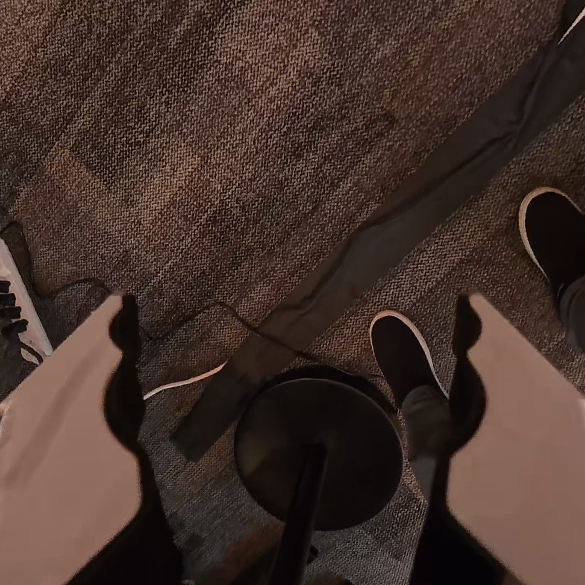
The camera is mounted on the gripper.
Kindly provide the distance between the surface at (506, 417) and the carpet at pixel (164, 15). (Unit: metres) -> 1.072
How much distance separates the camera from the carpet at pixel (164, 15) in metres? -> 0.974
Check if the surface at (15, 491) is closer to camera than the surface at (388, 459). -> yes
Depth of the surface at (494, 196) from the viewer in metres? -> 0.925
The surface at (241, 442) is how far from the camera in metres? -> 1.037
